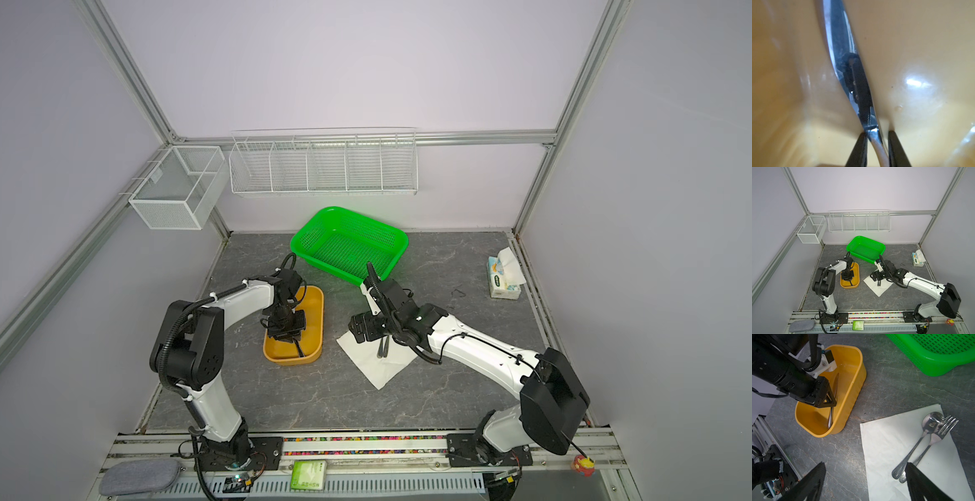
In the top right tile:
1. What lateral offset separates the knife @ (837, 28) from the gripper's fingertips in m?
left by 0.017 m
2. Where does the knife @ (837, 28) lie vertically with respect to the gripper's line of approach, according to the wrist camera?
[A] down by 0.082 m [B] up by 0.082 m
[B]
